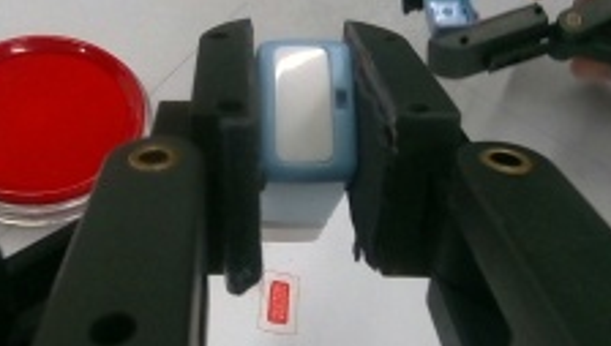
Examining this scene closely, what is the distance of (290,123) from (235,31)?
2.2 cm

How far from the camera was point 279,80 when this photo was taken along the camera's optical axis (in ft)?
0.335

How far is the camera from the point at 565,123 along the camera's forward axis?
30.3cm

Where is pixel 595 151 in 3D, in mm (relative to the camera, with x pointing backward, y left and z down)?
(-298, -140, -11)

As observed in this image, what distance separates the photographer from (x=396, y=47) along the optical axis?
10.5 centimetres

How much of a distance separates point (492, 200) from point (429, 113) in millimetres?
17

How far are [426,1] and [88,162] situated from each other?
0.448 feet

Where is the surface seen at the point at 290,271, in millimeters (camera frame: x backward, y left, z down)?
(-219, 6, 35)

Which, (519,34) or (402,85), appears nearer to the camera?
(402,85)

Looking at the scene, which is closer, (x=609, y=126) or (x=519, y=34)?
(x=519, y=34)

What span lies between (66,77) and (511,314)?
0.200 m

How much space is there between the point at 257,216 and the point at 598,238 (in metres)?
0.045

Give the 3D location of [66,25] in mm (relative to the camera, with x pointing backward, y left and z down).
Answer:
(-251, 106, -65)

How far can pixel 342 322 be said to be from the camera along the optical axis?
21.4cm

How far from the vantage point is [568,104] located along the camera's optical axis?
0.311m

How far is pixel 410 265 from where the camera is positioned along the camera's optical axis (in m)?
0.096

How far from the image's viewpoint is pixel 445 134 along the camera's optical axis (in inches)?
3.38

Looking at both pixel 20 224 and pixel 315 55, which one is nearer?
pixel 315 55

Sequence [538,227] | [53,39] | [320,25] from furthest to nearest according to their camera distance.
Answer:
[320,25] > [53,39] > [538,227]

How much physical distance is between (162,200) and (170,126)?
0.024 meters

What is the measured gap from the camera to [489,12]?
336mm

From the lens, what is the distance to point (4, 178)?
0.631 ft

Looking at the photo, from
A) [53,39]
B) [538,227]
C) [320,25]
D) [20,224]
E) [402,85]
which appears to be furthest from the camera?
[320,25]
